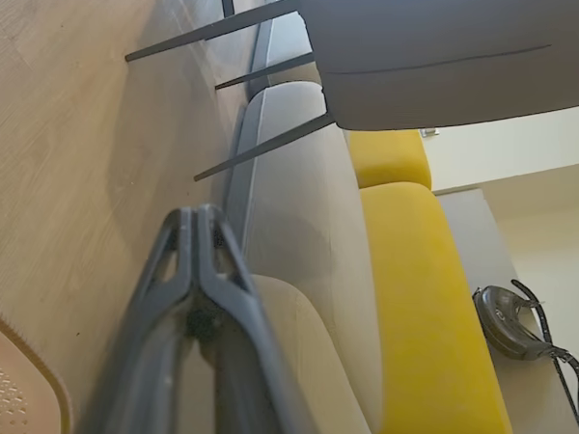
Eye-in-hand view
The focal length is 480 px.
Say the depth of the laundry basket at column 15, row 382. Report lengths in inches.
From the lens, the laundry basket at column 15, row 382 is about 18.2 in away.

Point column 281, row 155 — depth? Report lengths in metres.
Looking through the camera, point column 281, row 155 is about 1.493 m away.

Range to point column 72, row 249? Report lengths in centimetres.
Measured from the camera, point column 72, row 249 is 74.6 cm away.

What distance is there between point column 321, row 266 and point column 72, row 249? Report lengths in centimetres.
Measured in 3D, the distance from point column 321, row 266 to point column 72, row 249 is 59.4 cm.

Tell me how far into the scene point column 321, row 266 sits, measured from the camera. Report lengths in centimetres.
Point column 321, row 266 sits 115.4 cm from the camera.

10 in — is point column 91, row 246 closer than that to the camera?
No

